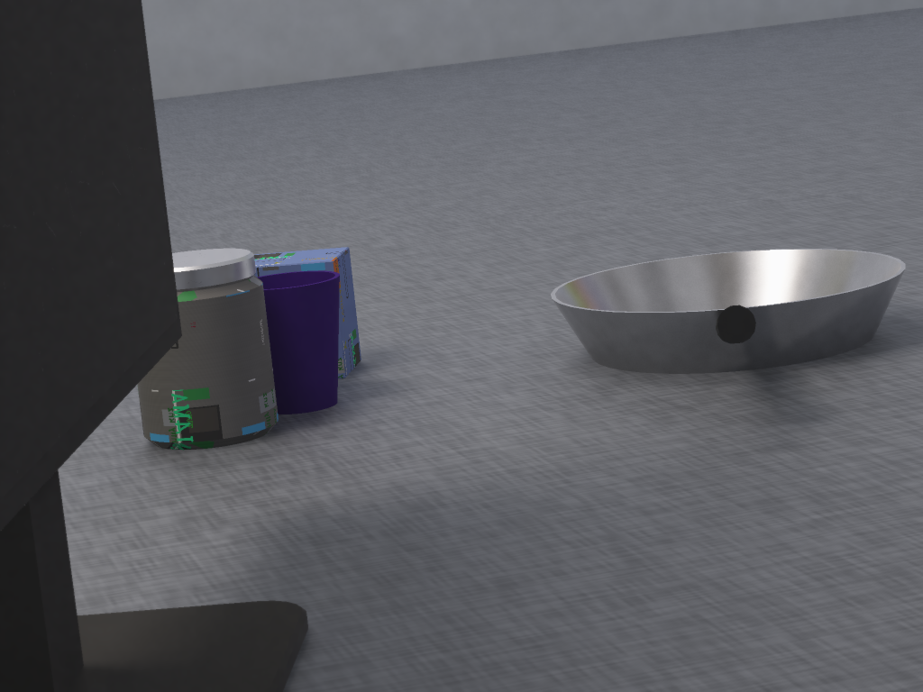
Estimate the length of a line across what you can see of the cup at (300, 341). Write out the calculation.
Actual size ≈ 4.6 cm
Edges: (270, 346), (338, 336)
Size in the image = √((338 - 270)² + (346 - 336)²) = 69 px
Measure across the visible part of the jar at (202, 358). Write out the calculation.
Actual size ≈ 12.7 cm
Edges: (190, 250), (213, 446)
Size in the image = √((213 - 190)² + (446 - 250)²) = 197 px
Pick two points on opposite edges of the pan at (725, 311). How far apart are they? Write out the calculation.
Actual size ≈ 21.2 cm
Edges: (569, 324), (891, 299)
Size in the image = √((891 - 569)² + (324 - 299)²) = 323 px
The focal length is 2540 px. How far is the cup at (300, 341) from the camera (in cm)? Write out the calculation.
Distance = focal length · actual size / size in the image = 2540 · 4.6 / 69 = 169.3 cm
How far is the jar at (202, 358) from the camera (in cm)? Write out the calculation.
Distance = focal length · actual size / size in the image = 2540 · 12.7 / 197 = 163.7 cm
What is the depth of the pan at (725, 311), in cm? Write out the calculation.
Distance = focal length · actual size / size in the image = 2540 · 21.2 / 323 = 166.7 cm
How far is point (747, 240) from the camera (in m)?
2.194
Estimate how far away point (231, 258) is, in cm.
156.4
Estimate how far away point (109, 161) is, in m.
1.194
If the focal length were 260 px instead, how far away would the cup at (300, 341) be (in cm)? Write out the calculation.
Distance = focal length · actual size / size in the image = 260 · 4.6 / 69 = 17.3 cm
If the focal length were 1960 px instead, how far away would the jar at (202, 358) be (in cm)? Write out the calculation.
Distance = focal length · actual size / size in the image = 1960 · 12.7 / 197 = 126.4 cm
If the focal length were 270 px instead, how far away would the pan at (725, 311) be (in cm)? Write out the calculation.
Distance = focal length · actual size / size in the image = 270 · 21.2 / 323 = 17.7 cm
